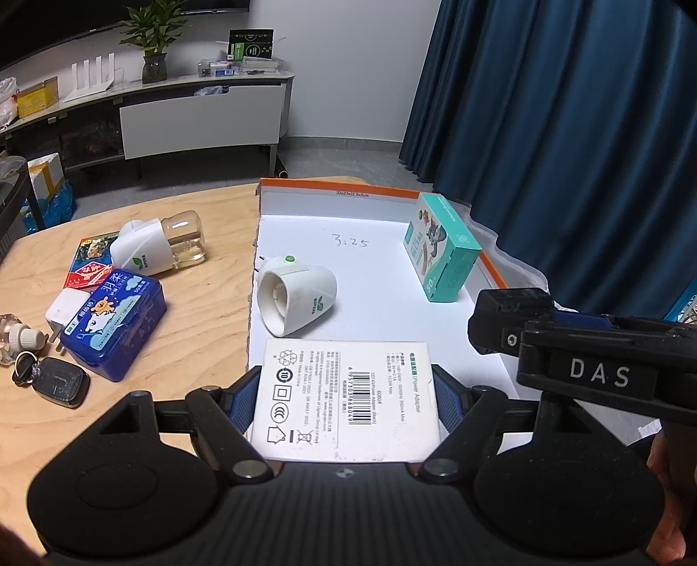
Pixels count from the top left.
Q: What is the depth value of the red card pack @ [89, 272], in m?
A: 0.234 metres
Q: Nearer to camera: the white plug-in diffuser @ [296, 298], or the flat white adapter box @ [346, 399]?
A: the flat white adapter box
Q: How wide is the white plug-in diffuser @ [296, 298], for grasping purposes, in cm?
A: 6.2 centimetres
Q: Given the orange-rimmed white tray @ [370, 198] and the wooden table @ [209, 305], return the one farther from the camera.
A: the orange-rimmed white tray
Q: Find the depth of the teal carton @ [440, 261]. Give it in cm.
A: 28.0 centimetres
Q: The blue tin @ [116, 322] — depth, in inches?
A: 7.5 inches
